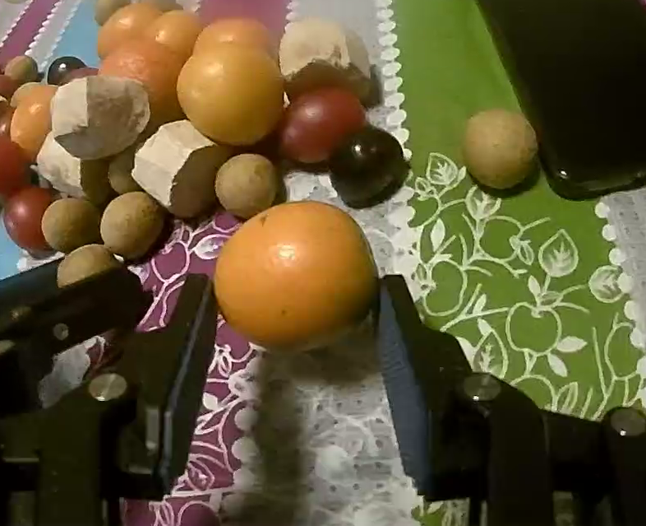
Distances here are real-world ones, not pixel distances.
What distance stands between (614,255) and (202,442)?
0.132m

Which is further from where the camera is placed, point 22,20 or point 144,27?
point 22,20

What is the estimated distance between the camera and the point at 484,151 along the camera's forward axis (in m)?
0.145

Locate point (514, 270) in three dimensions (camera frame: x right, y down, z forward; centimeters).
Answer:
(5.5, 0.4, 14.0)

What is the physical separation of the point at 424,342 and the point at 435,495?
3.2cm

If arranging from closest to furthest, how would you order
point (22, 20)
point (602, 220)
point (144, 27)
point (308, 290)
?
point (308, 290) → point (602, 220) → point (144, 27) → point (22, 20)

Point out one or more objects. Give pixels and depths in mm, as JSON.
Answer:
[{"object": "black phone", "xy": [591, 58], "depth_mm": 159}, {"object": "single longan", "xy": [500, 148], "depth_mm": 142}]

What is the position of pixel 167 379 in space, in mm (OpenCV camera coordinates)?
(-27, 21, 84)

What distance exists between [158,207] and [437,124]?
0.106 m

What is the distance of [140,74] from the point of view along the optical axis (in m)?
0.181

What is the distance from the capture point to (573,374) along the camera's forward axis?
120mm

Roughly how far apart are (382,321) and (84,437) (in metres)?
0.068

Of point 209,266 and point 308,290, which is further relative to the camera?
point 209,266

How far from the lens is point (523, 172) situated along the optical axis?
0.145 meters

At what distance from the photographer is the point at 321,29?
0.172 m

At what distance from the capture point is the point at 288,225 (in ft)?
0.361

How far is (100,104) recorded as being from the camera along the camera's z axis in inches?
6.37

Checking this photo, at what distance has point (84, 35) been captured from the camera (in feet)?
0.940
